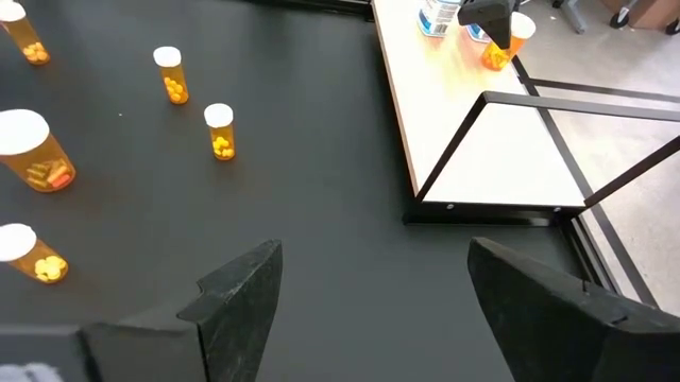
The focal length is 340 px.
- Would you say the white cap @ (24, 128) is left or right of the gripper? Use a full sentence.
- Relative to the end effector, the white cap @ (24, 128) falls on the left.
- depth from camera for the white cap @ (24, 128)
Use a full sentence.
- The distance from the camera to the white cap @ (24, 128) is 285 millimeters.
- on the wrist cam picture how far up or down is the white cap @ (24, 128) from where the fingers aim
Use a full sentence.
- In the eye-in-hand camera, the up/down gap between the gripper's aim and the white cap @ (24, 128) is 5 millimeters up.
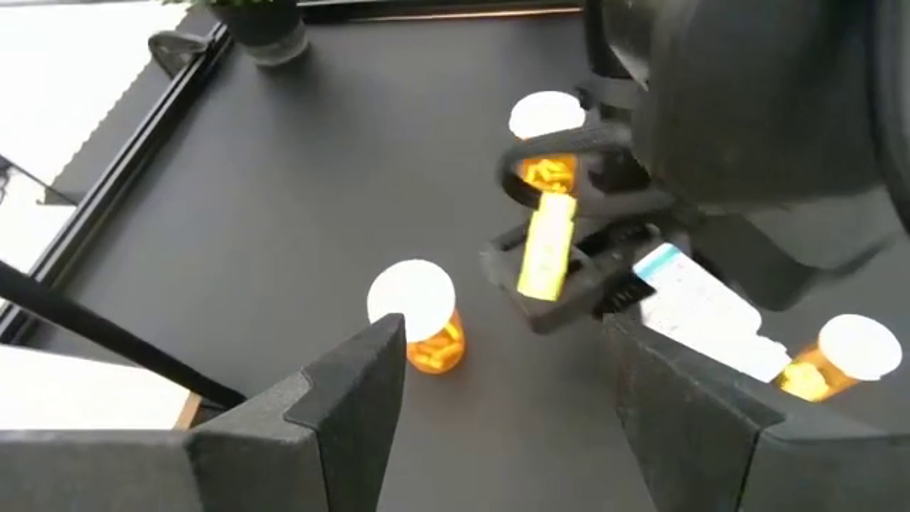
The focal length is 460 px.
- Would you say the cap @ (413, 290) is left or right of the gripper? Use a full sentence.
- Relative to the end effector, the cap @ (413, 290) falls on the left.
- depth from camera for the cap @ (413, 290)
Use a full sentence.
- The distance from the camera to the cap @ (413, 290) is 242 millimeters.
